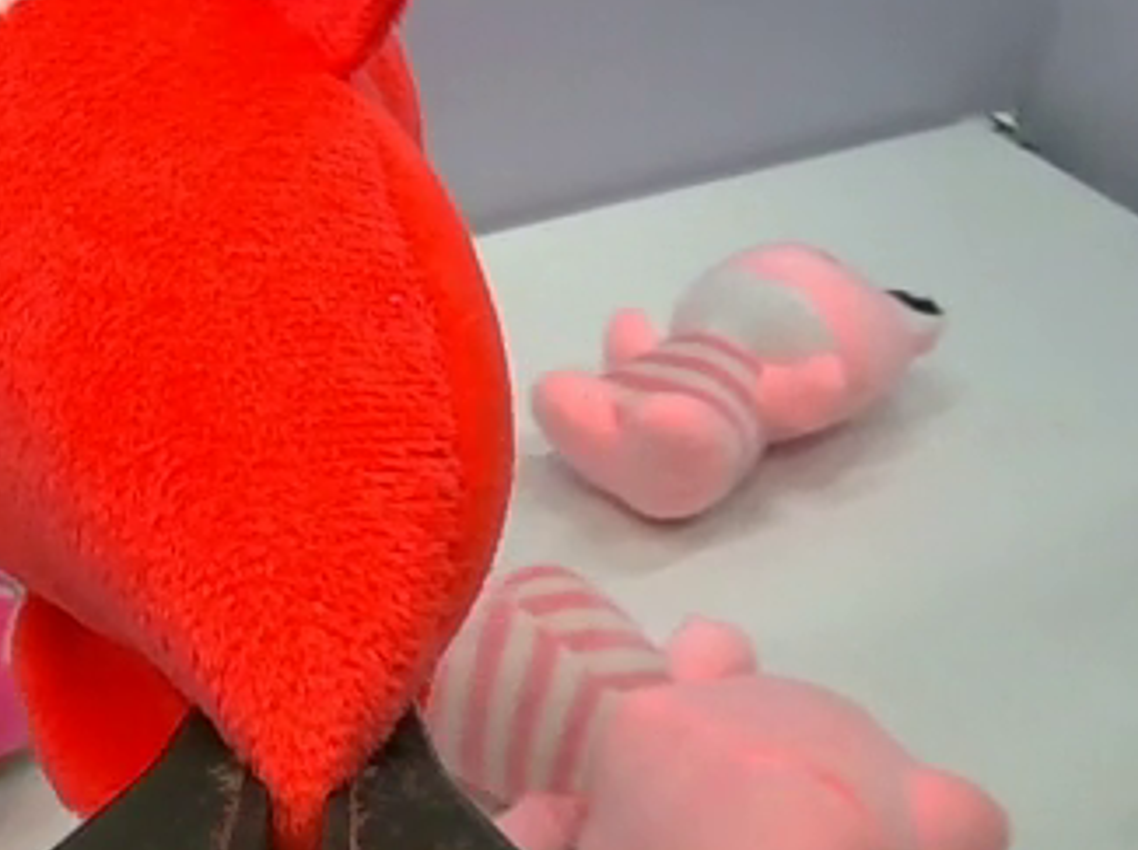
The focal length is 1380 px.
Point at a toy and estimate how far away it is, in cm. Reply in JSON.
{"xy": [779, 344], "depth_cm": 60.5}
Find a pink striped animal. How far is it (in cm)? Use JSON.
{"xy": [709, 799], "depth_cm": 42.2}
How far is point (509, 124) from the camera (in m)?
0.78
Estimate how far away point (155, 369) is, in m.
0.12
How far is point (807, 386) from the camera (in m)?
0.59
